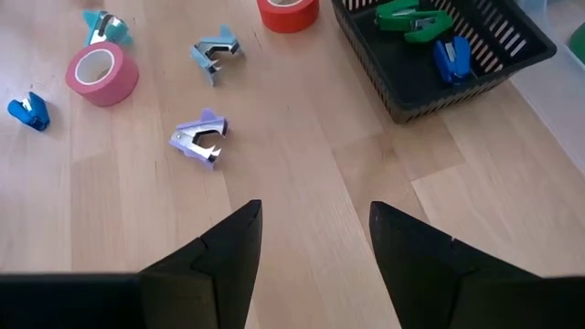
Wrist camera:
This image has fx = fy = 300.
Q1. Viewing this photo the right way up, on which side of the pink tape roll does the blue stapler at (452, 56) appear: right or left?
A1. right

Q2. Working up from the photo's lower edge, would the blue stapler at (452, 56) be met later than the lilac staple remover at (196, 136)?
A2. yes

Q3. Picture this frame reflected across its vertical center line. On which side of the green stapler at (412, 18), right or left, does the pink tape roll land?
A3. right

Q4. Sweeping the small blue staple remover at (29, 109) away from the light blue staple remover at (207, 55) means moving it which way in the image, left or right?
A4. left

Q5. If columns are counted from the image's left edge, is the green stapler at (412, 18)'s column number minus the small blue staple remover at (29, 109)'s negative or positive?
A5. positive

